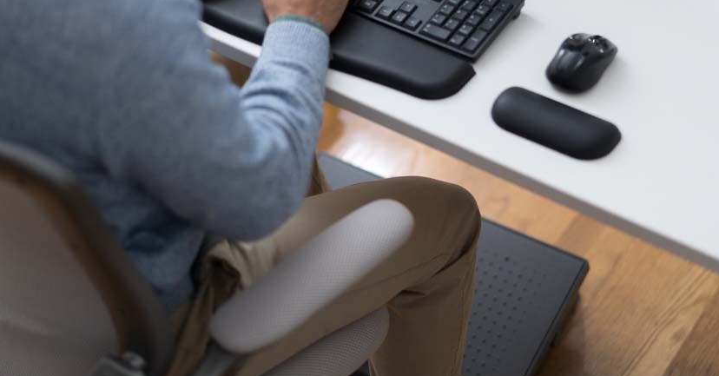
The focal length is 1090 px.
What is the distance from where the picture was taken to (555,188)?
3.26ft

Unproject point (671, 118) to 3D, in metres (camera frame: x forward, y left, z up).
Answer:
(1.05, -0.31, 0.07)

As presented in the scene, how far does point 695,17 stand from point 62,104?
70 cm

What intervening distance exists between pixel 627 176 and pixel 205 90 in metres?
0.41

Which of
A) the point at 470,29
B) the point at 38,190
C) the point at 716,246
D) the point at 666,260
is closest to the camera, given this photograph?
the point at 38,190

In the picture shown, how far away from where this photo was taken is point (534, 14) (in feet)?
3.85

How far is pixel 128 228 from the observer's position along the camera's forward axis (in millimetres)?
900

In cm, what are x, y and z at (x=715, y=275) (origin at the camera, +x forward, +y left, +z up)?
(182, -60, -15)

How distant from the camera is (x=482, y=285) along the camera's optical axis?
1755mm

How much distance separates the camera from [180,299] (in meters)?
1.00

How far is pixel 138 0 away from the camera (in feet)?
2.59

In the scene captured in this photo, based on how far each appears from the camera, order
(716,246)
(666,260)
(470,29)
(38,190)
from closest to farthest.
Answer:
(38,190)
(716,246)
(470,29)
(666,260)

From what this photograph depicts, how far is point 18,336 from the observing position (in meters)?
1.00

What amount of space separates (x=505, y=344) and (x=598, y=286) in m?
0.23

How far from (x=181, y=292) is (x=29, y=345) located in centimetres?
14

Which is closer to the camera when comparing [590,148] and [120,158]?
[120,158]

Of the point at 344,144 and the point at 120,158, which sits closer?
the point at 120,158

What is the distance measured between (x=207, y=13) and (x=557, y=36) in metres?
0.38

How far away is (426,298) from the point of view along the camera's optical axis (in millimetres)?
1204

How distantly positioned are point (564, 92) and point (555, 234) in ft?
2.75

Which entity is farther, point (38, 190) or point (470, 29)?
point (470, 29)

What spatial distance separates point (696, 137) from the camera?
103cm

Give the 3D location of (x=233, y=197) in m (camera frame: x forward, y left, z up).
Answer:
(0.86, 0.10, -0.01)
